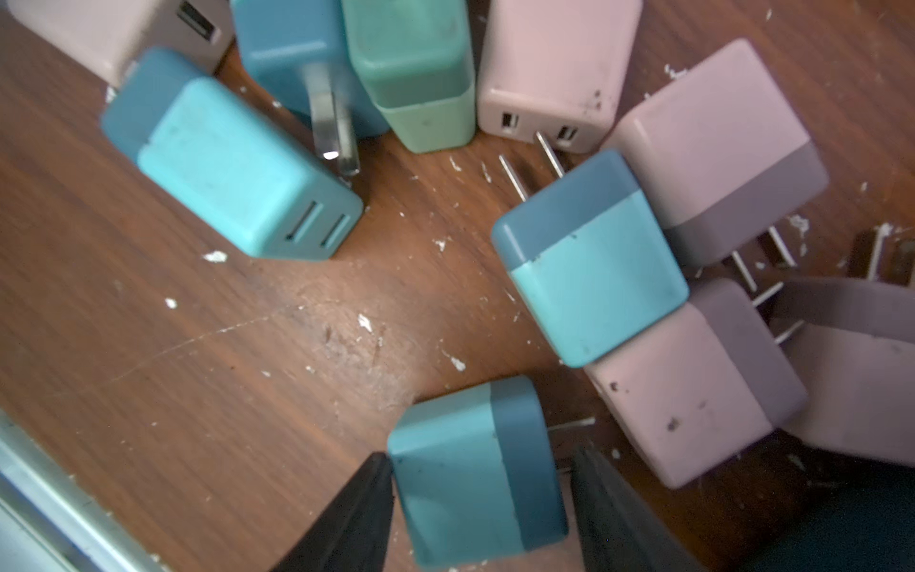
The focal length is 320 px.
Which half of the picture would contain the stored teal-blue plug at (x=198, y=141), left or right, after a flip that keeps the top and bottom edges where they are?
right
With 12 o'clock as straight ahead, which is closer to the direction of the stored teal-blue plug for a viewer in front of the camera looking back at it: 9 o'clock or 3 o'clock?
3 o'clock
